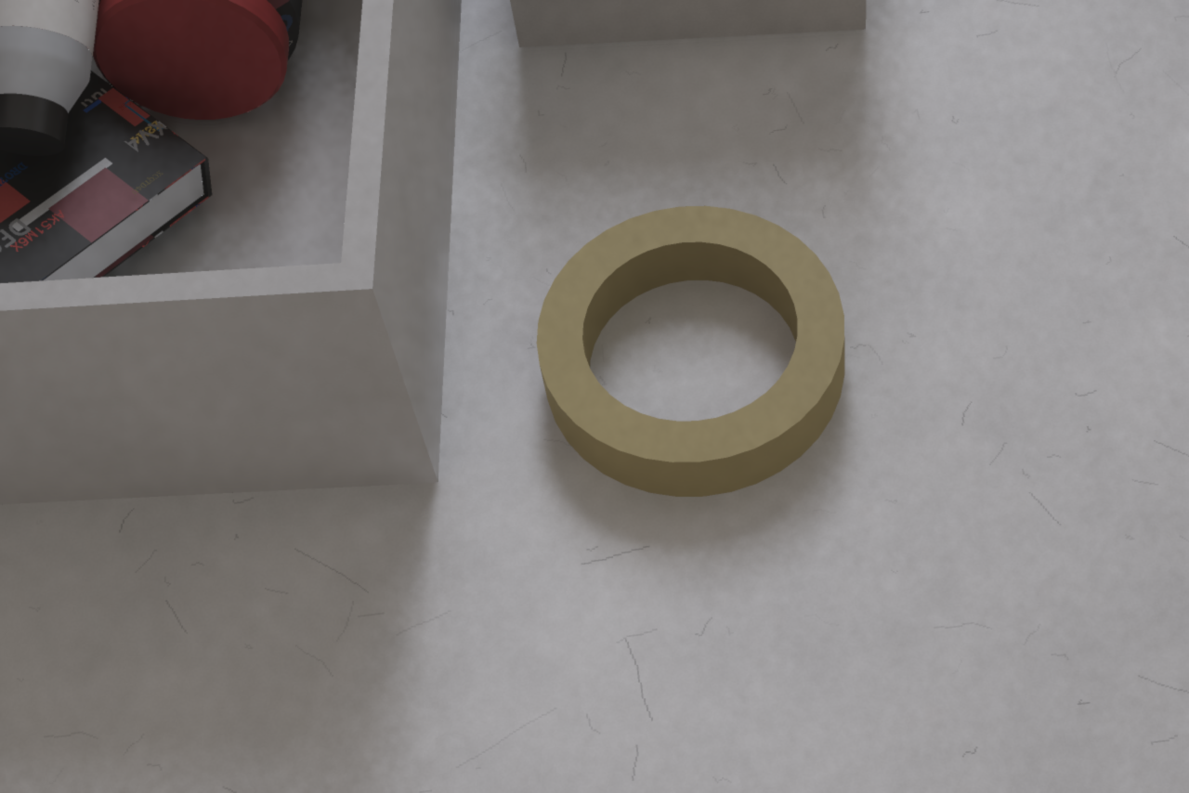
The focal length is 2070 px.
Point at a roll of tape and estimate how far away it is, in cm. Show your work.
Location: (706, 443)
Edges: (538, 351), (843, 351)
Size in the image = 843 - 538 = 305 px
Physical size ~ 10.7 cm
Depth = focal length * physical size / size in the image = 2070 * 10.7 / 305 = 72.6 cm
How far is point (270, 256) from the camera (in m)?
0.793
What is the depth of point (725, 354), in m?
0.751
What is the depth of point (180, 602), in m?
0.720
